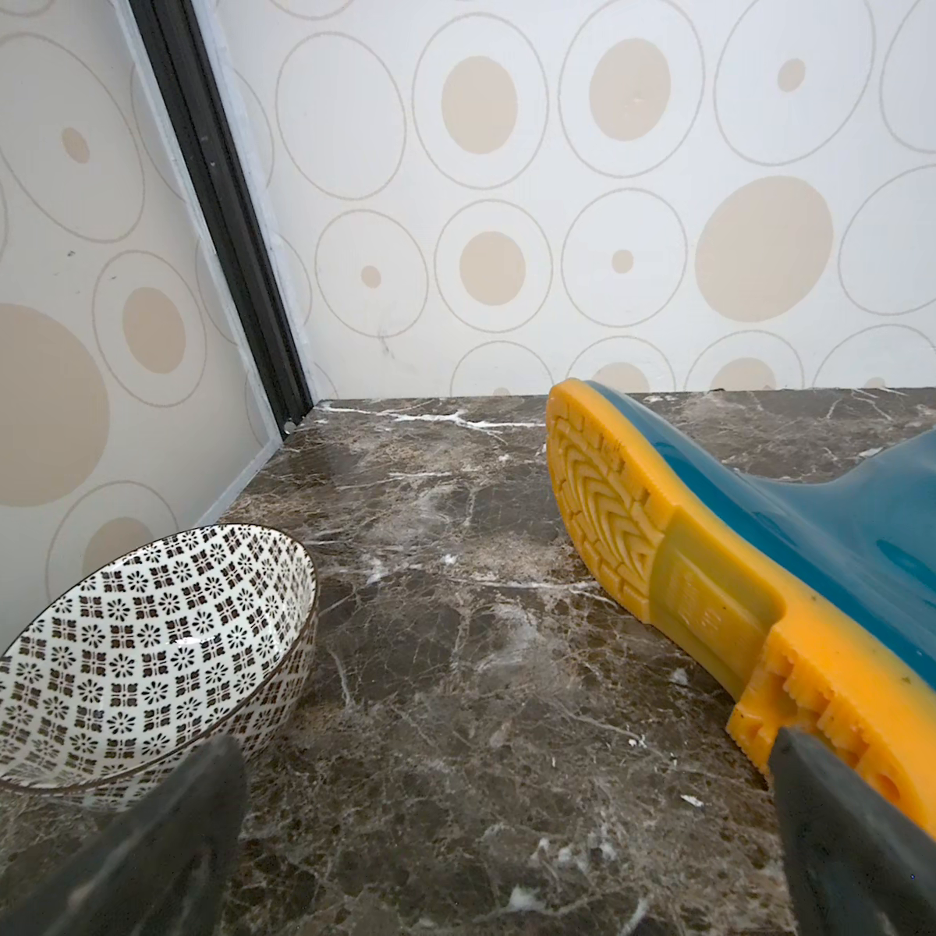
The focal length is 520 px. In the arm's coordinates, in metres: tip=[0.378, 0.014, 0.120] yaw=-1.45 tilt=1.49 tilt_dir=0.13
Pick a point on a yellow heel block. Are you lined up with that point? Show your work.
Yellow heel block: pixel (806, 674)
Spot straight below the gripper: below the picture
Error right in the picture ≈ 0.091 m
Error up in the picture ≈ 0.054 m
Picture right, in the arm's axes = (cos(yaw), sin(yaw)) = (cos(-1.45), sin(-1.45)) = (0.121, -0.993)
Picture up, in the arm's axes = (-sin(yaw), cos(yaw)) = (0.993, 0.121)
Move = error right × picture right + error up × picture up = 0.091 × (0.121, -0.993) + 0.054 × (0.993, 0.121) = (0.065, -0.084) m
New position = tip + move = (0.378, 0.014) + (0.065, -0.084) = (0.443, -0.070) m
Distance to move = √(0.065² + (-0.084)²) = 0.106 m
Lined up (within 0.02 m)? 0.106 ≥ 0.02, so no
